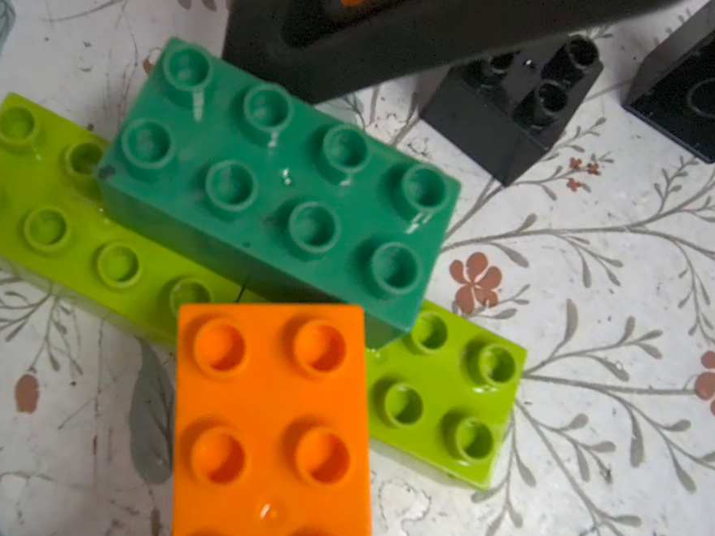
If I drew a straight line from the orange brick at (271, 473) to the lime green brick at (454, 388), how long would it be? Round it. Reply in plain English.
The actual distance between the orange brick at (271, 473) and the lime green brick at (454, 388) is close to 2 inches.
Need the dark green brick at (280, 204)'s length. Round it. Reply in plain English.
Measured end to end, the dark green brick at (280, 204) is approximately 2 inches.
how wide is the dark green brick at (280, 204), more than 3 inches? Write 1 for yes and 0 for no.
0
